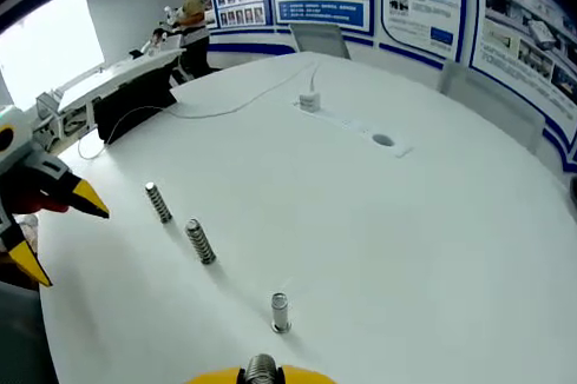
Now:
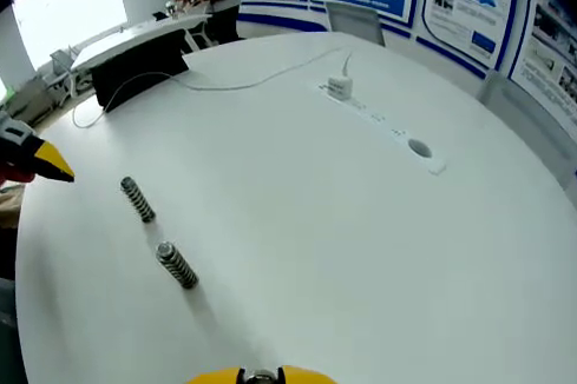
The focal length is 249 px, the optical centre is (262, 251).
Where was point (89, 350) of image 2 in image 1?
[120, 332]
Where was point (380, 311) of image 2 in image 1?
[366, 263]
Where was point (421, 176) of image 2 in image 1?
[390, 164]
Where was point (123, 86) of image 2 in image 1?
[121, 120]
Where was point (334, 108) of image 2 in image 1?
[308, 120]
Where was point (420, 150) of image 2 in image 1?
[384, 141]
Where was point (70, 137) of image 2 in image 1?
[76, 168]
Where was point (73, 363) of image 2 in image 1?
[105, 348]
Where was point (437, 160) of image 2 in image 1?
[400, 146]
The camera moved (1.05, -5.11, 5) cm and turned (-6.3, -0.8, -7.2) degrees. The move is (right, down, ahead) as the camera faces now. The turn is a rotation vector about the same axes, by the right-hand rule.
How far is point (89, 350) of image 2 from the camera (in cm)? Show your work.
Same point in image 1: (120, 332)
Lens distortion: too large to triangulate
Depth by eye ~ 17.7 cm
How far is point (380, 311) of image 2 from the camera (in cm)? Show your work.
Same point in image 1: (366, 263)
Lens distortion: too large to triangulate
Depth by eye ~ 18.8 cm
